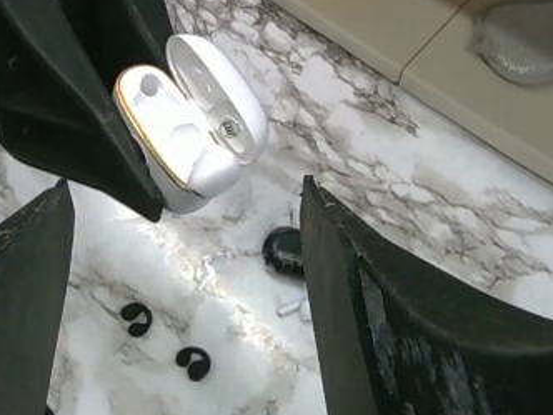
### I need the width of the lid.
0.018 m

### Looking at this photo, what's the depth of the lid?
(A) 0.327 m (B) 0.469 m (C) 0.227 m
C

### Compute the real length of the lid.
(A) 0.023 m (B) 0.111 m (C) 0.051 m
C

